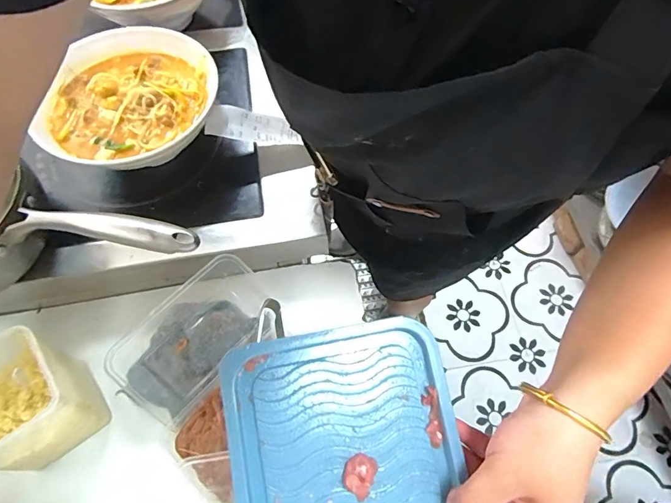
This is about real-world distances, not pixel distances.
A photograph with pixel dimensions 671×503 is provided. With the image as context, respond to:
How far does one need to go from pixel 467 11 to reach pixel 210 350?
40.5cm

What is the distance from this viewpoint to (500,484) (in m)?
0.250

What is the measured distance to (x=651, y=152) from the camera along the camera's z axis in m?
0.195

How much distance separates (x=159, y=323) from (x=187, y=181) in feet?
0.580

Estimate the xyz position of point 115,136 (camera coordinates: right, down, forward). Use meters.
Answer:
(-0.248, -0.130, 0.495)

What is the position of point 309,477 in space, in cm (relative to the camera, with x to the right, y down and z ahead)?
(-1.6, 14.7, 27.7)

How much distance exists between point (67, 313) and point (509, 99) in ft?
1.789

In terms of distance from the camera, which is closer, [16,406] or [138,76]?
[16,406]

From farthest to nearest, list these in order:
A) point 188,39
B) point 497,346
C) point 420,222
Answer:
point 497,346
point 188,39
point 420,222

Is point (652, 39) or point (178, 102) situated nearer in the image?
point (652, 39)

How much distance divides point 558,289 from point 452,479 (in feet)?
3.794

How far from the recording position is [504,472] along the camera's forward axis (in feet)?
0.820

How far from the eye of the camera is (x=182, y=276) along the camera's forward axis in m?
0.520

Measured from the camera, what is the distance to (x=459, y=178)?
0.926ft

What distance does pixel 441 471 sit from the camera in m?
0.289

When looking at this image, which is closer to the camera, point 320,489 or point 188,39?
point 320,489

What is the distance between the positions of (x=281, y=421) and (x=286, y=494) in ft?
0.142

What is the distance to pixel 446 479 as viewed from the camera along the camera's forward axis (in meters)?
0.288

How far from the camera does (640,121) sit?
7.26 inches

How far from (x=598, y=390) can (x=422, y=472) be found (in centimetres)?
12.5

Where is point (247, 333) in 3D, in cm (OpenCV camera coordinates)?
(-9.9, 9.3, 48.5)

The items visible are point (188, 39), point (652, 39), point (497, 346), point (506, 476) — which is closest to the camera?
point (652, 39)

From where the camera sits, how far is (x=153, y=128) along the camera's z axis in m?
0.496
